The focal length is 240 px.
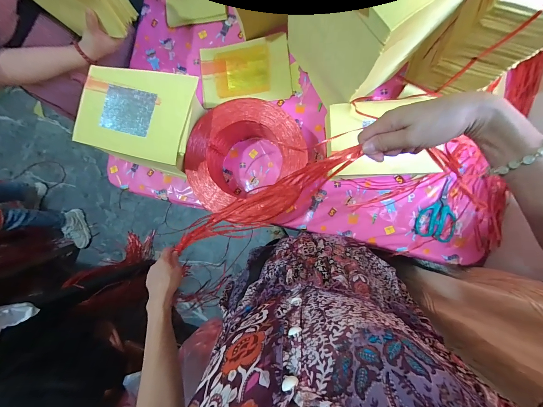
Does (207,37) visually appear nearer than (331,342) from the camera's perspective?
No

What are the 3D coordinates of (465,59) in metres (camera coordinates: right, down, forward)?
(0.373, -0.277, 0.466)

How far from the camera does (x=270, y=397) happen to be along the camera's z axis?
0.581ft

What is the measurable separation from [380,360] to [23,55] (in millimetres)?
835

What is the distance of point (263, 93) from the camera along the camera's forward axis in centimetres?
63.7

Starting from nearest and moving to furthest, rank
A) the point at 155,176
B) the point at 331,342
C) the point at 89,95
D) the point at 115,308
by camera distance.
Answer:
the point at 331,342, the point at 89,95, the point at 155,176, the point at 115,308

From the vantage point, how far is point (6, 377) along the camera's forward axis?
2.225 ft

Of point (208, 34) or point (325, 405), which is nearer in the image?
point (325, 405)

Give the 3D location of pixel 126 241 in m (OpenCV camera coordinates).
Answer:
(-0.852, 0.224, 1.426)

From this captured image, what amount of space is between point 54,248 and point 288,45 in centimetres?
169.5

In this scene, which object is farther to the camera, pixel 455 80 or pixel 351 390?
pixel 455 80

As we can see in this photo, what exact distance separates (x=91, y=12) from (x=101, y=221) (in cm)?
126.1

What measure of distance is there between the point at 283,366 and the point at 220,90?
0.63m

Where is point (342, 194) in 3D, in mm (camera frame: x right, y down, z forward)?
(178, -22, 605)

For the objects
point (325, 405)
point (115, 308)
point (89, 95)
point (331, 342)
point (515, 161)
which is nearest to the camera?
point (325, 405)

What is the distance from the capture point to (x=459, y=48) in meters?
0.44

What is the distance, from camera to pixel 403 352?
0.598ft

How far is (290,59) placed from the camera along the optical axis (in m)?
0.62

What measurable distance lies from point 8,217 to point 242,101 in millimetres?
1356

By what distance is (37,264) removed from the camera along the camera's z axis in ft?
4.14

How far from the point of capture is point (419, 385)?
161 mm

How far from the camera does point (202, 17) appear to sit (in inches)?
25.79
